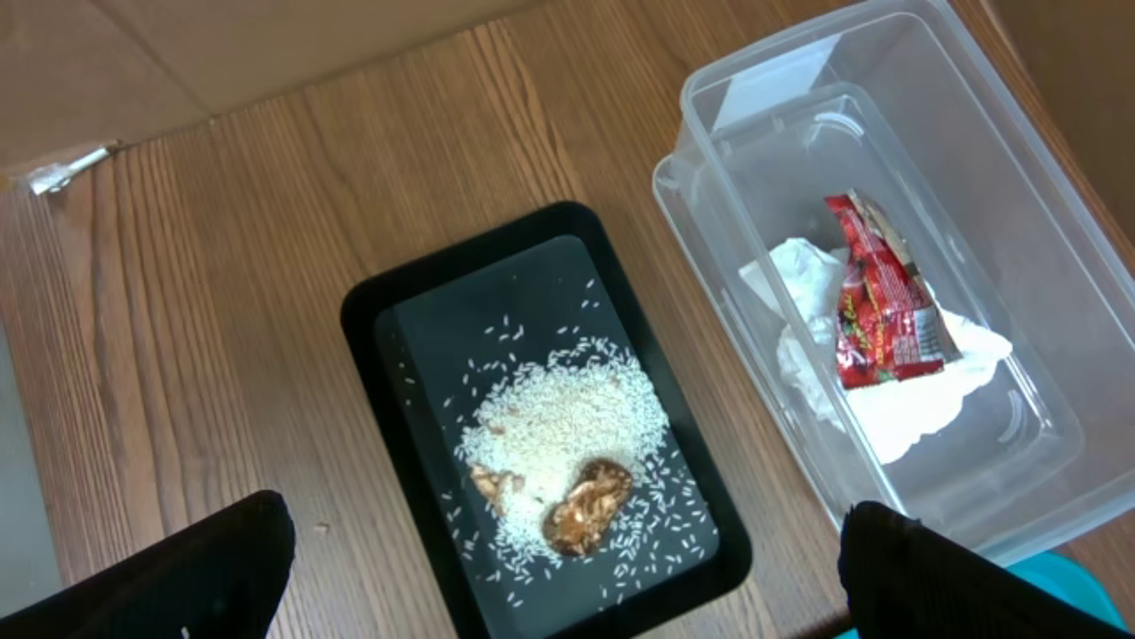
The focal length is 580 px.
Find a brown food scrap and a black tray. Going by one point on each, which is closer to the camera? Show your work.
Brown food scrap: at (580, 517), depth ≈ 38.1 cm
Black tray: at (522, 274), depth ≈ 42.3 cm
Depths: 38.1 < 42.3
Closer: brown food scrap
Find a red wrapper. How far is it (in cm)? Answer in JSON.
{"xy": [892, 339], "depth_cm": 35.9}
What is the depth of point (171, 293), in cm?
41.7
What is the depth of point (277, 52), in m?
0.410
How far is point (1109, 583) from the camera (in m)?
0.391
